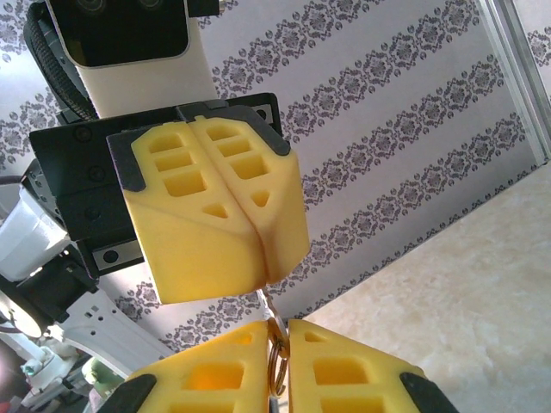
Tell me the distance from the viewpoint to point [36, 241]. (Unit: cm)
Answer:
31.1 cm
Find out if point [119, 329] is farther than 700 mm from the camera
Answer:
No
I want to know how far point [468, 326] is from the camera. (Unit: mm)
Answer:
468 mm
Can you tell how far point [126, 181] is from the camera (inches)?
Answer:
3.6 in
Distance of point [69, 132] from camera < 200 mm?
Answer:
Yes
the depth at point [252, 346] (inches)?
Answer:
3.0 in
